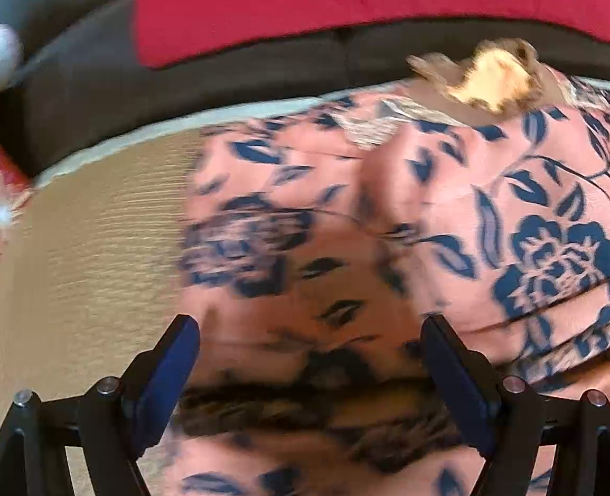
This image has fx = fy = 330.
What's the camera depth reading for the spot at (132, 46)?
About 28.6 centimetres from the camera.
From the viewpoint of this shot, is the spot at (302, 248) under 34 centimetres away?
Yes.
What depth would a depth sensor at the camera report for the spot at (576, 159)?
The depth is 16.4 centimetres.
How far into the scene is the spot at (494, 170), counting from the camera?
That's 18.6 centimetres.
Which is nearer in depth, the spot at (442, 374) or the spot at (355, 49)?
The spot at (442, 374) is closer to the camera.
the depth at the spot at (167, 7)?
About 26.4 centimetres from the camera.
